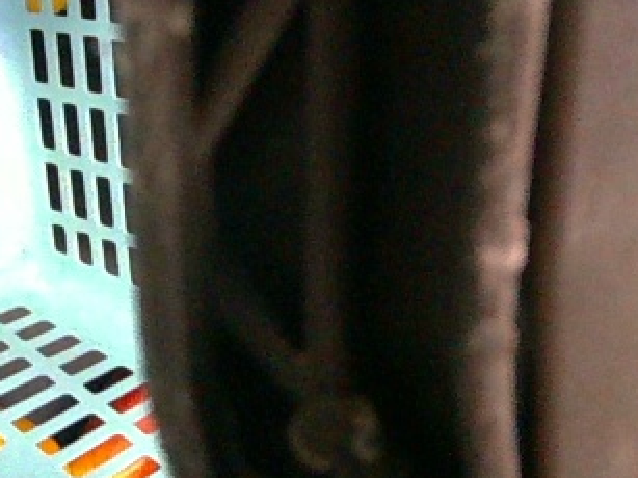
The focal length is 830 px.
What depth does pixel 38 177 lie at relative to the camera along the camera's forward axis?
0.341 m

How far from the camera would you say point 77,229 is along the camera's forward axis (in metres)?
0.340

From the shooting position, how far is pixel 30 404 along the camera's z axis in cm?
30.1

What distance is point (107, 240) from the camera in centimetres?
33.6
